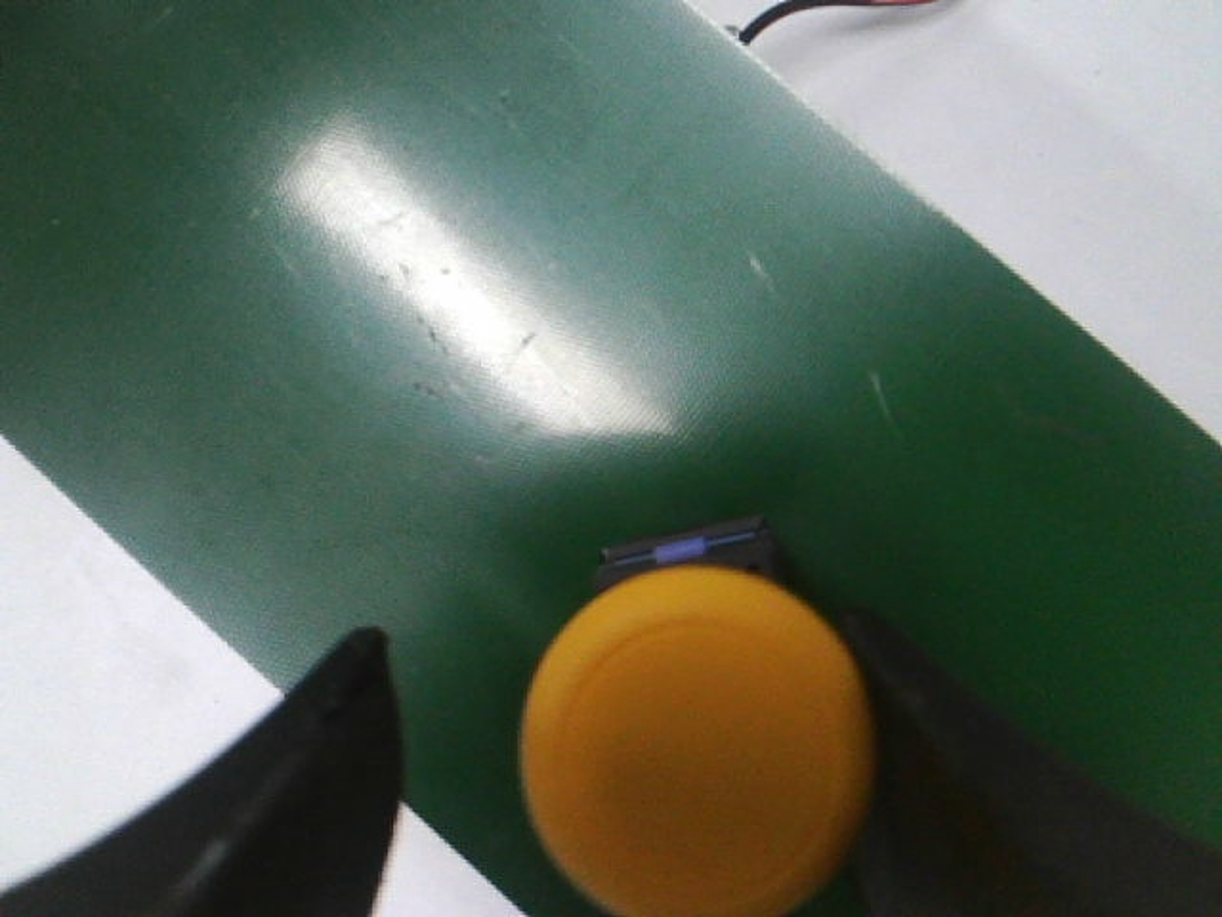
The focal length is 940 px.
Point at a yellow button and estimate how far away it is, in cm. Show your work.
Pixel: (699, 736)
Opposite edges: (524, 741), (871, 741)
Size in pixels = 871 - 524 = 347 px
Real size: about 3.6 cm
Depth = focal length * real size / size in pixels = 940 * 3.6 / 347 = 9.8 cm
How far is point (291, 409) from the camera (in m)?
0.180
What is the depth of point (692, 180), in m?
0.177
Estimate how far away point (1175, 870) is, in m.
0.064
